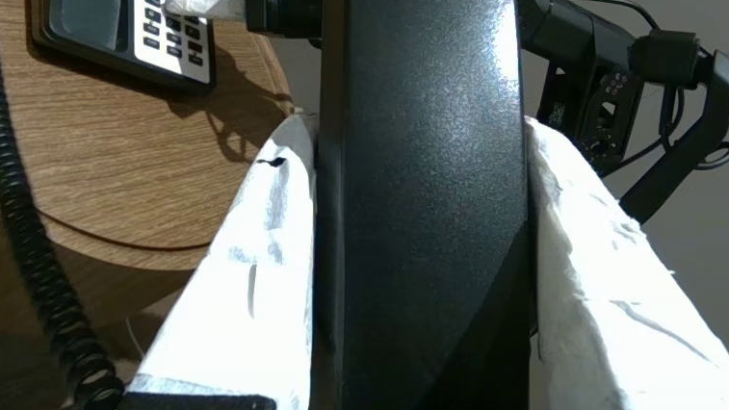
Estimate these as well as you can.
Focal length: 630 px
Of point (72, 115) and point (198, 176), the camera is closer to point (72, 115).
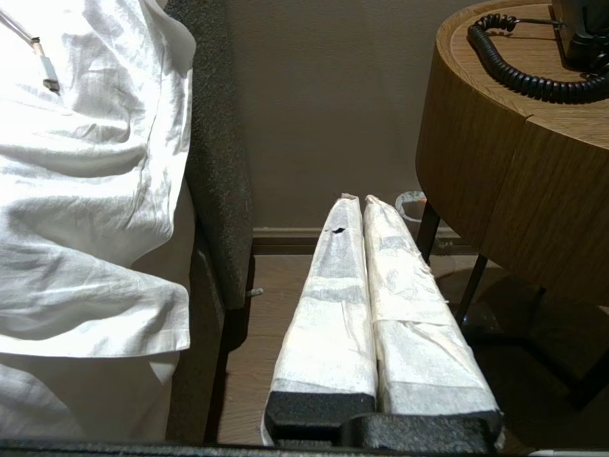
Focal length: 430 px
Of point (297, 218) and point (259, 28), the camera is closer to point (259, 28).
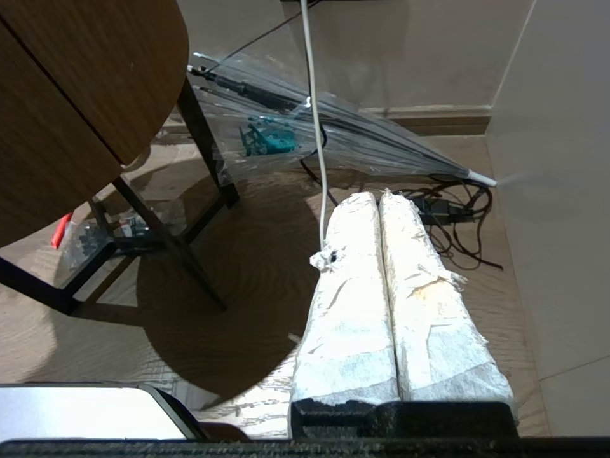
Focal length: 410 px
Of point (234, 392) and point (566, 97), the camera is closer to point (566, 97).
